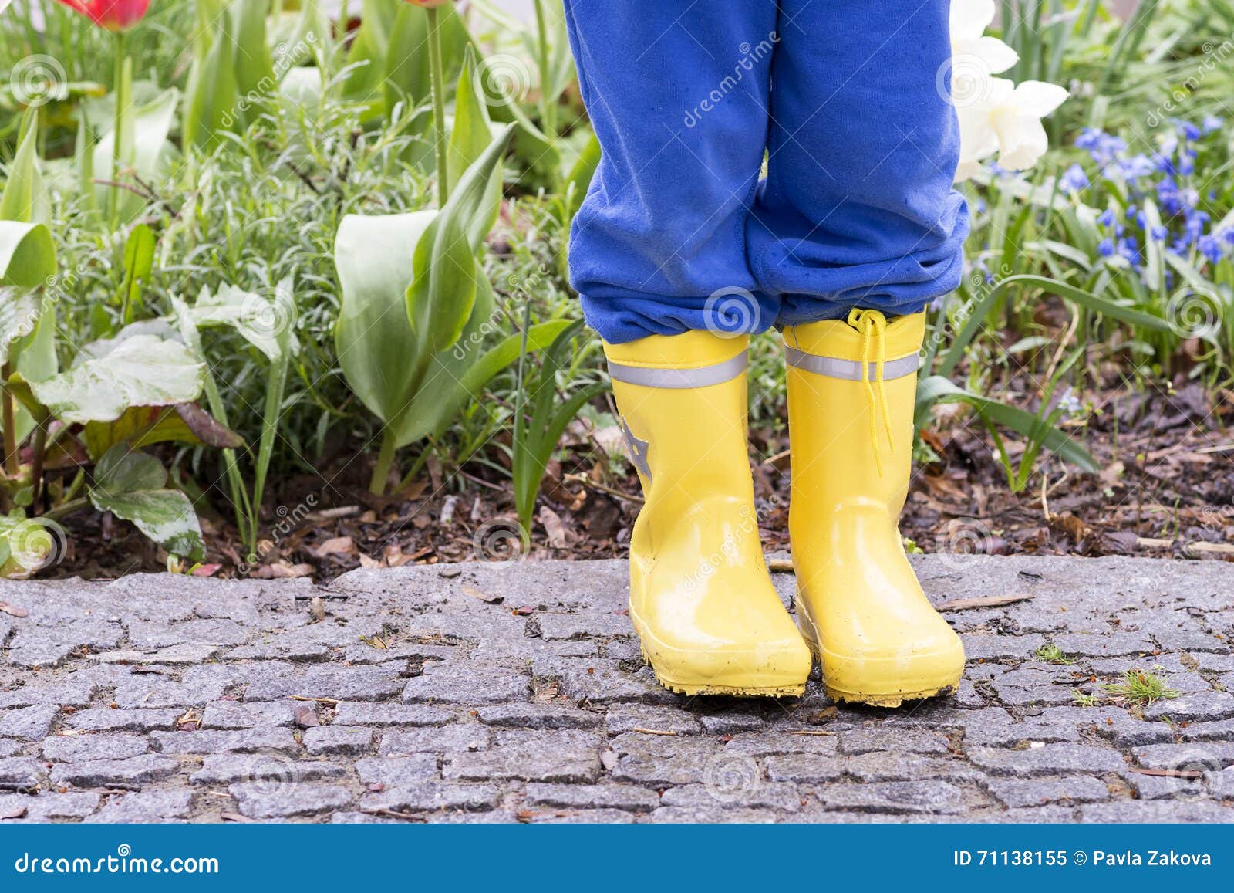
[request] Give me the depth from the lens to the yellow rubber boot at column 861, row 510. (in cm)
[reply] 112.7 cm
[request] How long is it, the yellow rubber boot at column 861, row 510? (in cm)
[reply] 22.0 cm
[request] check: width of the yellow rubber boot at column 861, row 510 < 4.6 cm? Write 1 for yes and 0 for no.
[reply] 0
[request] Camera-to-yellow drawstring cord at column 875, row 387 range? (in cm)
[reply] 110.7 cm
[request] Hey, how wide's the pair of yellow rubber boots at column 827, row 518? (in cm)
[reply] 16.1 cm
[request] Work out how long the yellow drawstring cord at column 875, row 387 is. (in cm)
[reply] 9.4 cm
